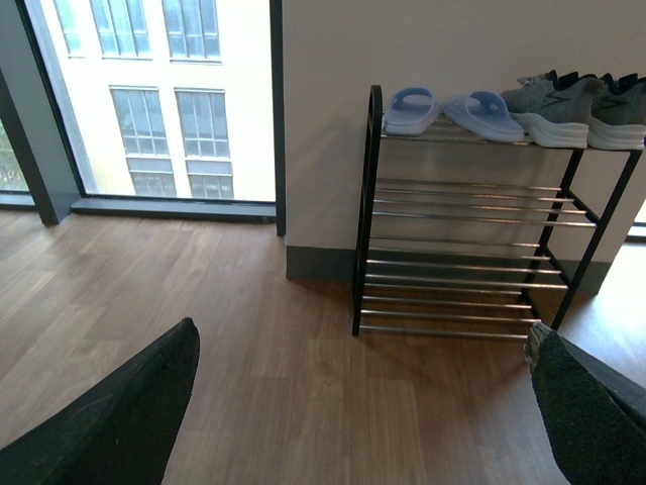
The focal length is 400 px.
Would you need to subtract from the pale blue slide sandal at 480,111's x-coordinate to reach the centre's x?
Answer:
yes
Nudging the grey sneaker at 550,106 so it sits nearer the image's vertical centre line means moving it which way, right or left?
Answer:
left
